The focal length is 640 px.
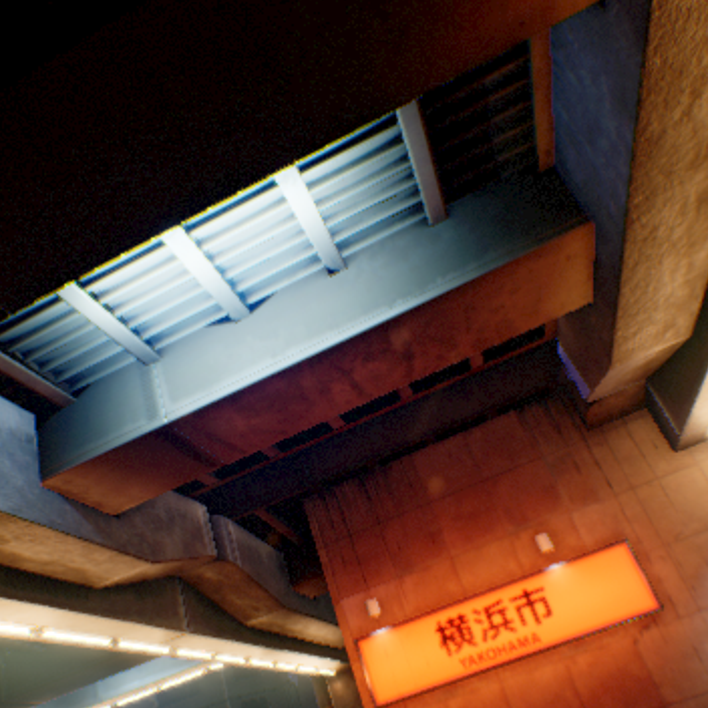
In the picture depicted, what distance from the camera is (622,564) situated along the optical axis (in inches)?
555

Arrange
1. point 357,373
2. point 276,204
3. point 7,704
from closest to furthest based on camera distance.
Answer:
point 276,204
point 357,373
point 7,704

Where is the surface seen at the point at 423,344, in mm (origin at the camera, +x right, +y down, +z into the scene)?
(1137, -84, 10924)

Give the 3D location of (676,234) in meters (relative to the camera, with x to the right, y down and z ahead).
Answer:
(4.29, -1.51, 9.13)

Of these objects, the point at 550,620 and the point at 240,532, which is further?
the point at 240,532

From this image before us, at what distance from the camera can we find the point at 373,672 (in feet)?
47.3

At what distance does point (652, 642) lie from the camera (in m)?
13.3

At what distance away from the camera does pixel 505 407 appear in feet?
59.0

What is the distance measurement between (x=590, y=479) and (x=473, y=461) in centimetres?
281

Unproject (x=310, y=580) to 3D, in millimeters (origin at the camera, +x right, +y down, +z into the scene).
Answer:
(-1405, 7341, 19866)

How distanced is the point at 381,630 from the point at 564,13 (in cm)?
1279

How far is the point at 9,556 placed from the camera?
1055cm

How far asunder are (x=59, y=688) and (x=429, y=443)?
54.5 feet

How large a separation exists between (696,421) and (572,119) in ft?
25.9

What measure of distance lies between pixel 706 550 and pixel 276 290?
1091 cm

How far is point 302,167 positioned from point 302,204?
475 mm

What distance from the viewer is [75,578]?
12.1 meters

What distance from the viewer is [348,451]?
17744 millimetres

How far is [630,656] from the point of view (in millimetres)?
13295

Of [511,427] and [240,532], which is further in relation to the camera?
[240,532]

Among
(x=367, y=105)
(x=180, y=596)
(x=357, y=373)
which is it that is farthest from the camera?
(x=180, y=596)

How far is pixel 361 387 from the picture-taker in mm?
11375

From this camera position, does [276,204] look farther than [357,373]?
No
